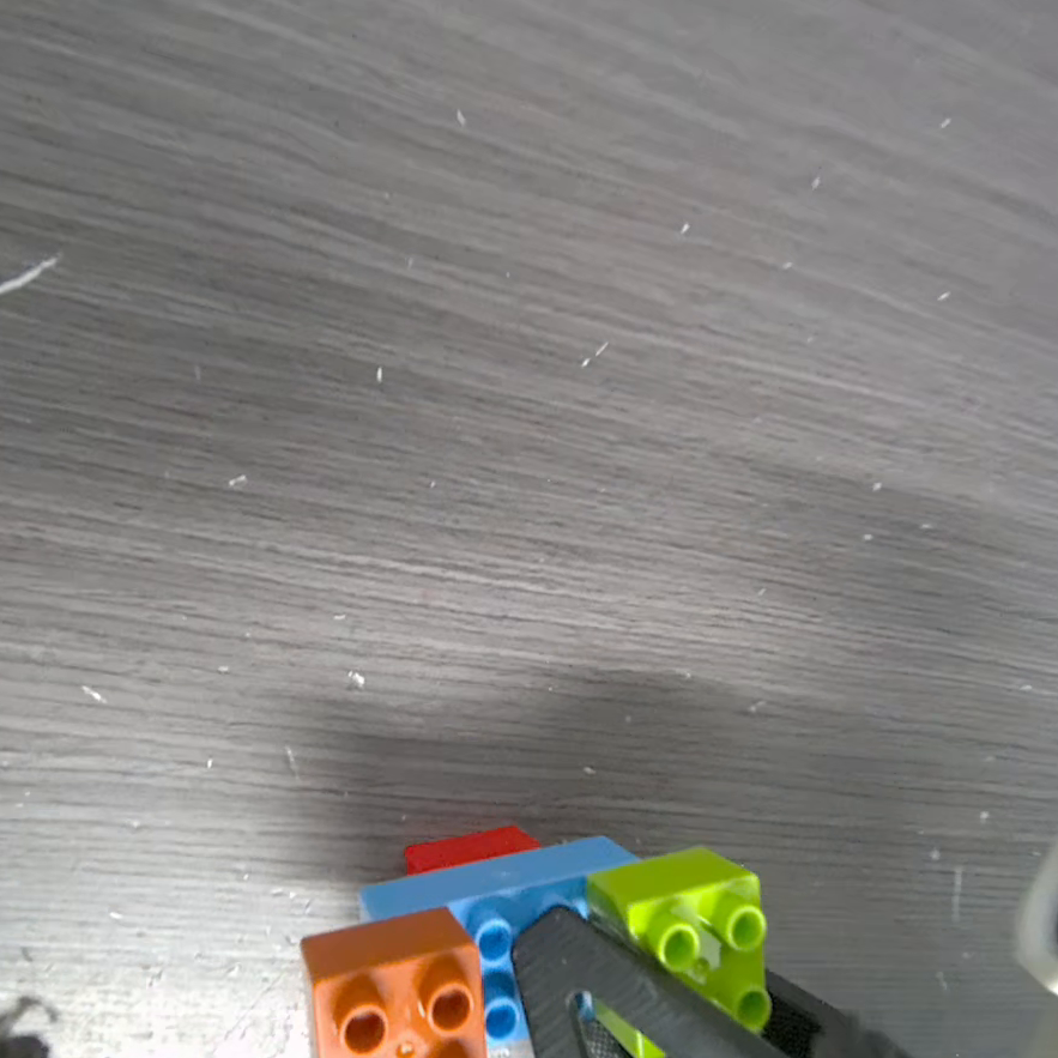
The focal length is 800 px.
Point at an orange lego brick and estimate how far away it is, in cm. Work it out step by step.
Position in the image: (393, 972)
Edge pixels: (314, 1041), (483, 1020)
Span in pixels = sqrt((483 - 314)^2 + (1041 - 1020)^2) = 170 px
Real span ≈ 3.2 cm
Distance = focal length * real span / span in pixels = 800 * 3.2 / 170 = 15.1 cm
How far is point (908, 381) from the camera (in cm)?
24.4
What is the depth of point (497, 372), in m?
0.208
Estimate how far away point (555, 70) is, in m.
0.208
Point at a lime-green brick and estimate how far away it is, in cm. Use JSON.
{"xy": [681, 902], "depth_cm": 16.6}
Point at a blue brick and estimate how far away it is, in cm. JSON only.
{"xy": [505, 892], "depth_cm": 17.5}
